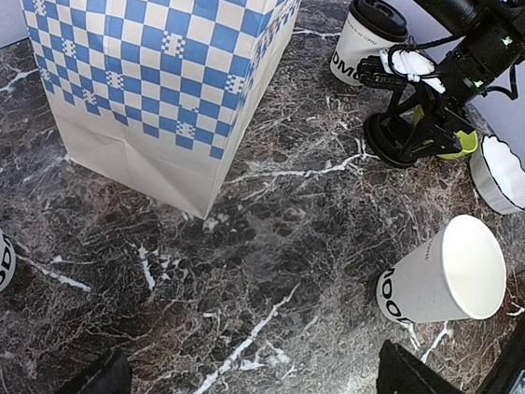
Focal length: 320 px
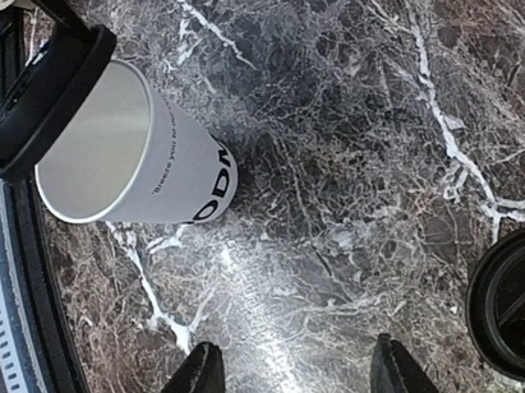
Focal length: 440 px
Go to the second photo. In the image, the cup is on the left.
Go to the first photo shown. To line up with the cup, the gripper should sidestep right.
